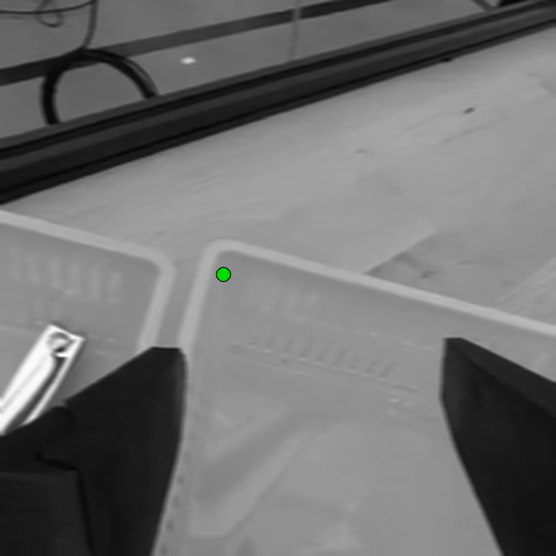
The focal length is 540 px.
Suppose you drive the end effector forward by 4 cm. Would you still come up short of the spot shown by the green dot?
yes
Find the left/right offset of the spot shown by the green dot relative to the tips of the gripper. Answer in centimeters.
left 2.4 cm
